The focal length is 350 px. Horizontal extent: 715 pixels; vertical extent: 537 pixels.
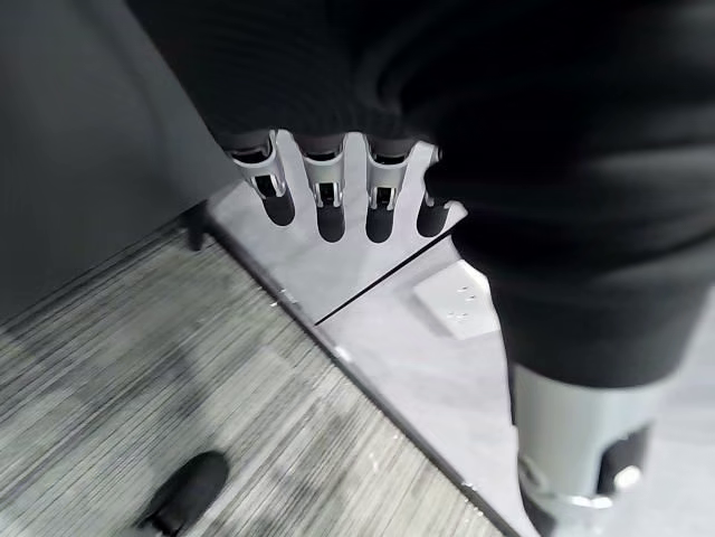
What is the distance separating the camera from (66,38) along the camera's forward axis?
13.2cm

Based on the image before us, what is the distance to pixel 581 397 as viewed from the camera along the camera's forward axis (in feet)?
0.249

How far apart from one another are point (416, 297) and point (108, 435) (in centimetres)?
46.3

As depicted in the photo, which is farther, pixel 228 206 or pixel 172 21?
pixel 228 206

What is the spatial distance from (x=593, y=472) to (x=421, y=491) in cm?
67.8

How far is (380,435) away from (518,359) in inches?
25.11

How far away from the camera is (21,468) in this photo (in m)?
0.432

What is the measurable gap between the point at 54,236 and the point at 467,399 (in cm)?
47.1

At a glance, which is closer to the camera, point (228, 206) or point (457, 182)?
point (457, 182)

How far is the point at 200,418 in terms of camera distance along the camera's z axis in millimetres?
540

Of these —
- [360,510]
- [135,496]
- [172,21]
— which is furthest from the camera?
[360,510]

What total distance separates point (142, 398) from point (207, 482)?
154 millimetres

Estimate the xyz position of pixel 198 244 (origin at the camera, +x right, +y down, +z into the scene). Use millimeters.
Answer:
(-294, -77, 613)

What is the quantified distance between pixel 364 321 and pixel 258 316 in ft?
0.716

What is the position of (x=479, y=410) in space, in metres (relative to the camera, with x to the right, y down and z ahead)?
(0.157, 0.168, 0.484)

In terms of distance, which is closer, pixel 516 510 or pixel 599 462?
pixel 599 462

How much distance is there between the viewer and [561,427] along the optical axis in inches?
3.28

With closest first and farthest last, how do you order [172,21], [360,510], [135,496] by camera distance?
[172,21]
[135,496]
[360,510]

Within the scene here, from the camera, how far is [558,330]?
7.0cm

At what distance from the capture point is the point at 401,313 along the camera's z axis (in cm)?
45.7

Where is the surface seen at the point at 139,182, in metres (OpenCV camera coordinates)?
(-0.160, -0.074, 0.248)

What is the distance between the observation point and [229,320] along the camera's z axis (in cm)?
60.3

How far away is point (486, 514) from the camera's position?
69.2cm
